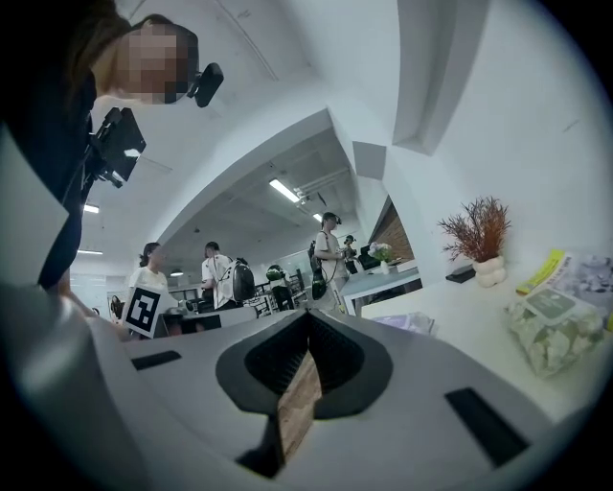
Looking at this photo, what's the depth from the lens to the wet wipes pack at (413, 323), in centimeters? About 23.8 centimeters
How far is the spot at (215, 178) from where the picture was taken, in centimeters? About 135.3 centimeters
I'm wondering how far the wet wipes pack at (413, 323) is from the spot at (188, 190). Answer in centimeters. About 251.6 centimeters
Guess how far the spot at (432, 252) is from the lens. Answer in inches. About 23.3 inches
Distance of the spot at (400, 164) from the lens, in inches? About 24.3 inches
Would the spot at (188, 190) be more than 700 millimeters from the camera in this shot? Yep
